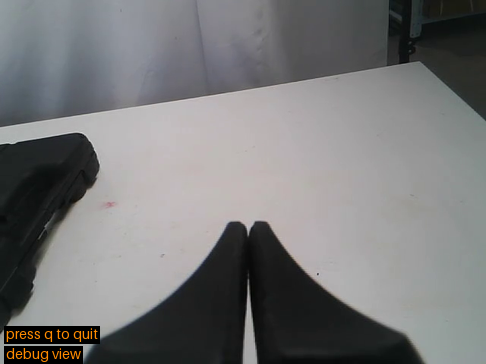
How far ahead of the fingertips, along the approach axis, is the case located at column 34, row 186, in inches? The case located at column 34, row 186 is 12.2 inches ahead.
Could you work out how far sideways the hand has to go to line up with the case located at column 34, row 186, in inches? Just about 9.6 inches to the left.
